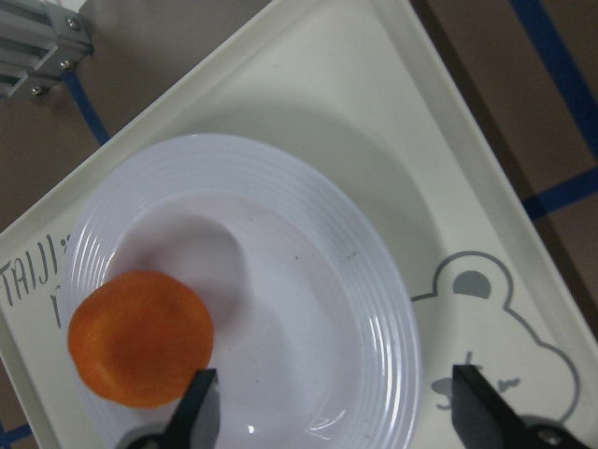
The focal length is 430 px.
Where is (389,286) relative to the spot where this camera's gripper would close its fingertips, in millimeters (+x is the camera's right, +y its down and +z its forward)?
(30, -29, 47)

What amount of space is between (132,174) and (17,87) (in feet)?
0.36

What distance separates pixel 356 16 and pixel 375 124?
54 mm

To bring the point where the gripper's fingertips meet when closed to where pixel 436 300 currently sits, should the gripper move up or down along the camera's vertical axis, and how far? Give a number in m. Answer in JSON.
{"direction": "up", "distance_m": 0.021}

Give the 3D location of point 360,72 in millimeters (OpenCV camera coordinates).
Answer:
(28, -74, 215)

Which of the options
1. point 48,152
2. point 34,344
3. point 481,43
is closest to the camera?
point 481,43

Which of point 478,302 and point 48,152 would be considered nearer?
point 478,302

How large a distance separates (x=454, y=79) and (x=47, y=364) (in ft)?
1.15

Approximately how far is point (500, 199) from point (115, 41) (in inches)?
9.71

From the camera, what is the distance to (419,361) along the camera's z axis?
0.20 meters

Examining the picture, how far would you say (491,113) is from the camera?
0.20 metres

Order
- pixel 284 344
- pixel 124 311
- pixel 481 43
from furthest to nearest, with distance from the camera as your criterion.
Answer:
pixel 284 344
pixel 124 311
pixel 481 43

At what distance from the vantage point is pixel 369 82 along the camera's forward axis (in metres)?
0.21

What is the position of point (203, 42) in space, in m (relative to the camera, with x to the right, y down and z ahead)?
(-0.059, -0.103, 0.249)

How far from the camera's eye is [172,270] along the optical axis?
275 millimetres

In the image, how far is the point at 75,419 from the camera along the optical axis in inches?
12.93

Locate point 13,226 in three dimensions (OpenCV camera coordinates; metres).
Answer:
(-0.215, 0.004, 0.318)

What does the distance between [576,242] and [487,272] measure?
39 mm

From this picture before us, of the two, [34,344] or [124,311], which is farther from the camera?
[34,344]

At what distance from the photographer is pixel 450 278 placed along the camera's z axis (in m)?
0.21

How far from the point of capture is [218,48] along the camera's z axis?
0.782 ft

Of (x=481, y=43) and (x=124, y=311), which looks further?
(x=124, y=311)

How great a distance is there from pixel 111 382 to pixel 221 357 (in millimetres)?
73

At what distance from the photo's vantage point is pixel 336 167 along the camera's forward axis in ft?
0.74

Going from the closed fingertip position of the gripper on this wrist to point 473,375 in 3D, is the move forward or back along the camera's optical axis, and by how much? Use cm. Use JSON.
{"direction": "back", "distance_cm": 2.2}

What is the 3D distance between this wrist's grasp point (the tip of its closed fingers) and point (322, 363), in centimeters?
8.4

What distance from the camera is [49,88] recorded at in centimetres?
29.8
